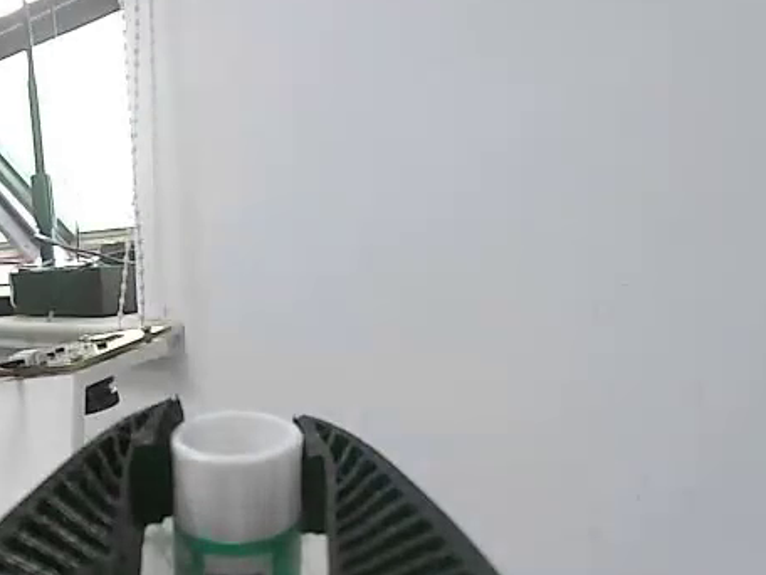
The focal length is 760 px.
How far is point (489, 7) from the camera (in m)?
0.490
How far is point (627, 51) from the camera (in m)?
0.436
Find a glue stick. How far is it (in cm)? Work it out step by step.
Position in the image: (237, 461)
Edges: (175, 543), (299, 543)
Apparent size = 299 - 175 = 124 px
Real size: about 1.9 cm
Depth = focal length * real size / apparent size = 760 * 1.9 / 124 = 11.6 cm
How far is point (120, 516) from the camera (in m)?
0.100
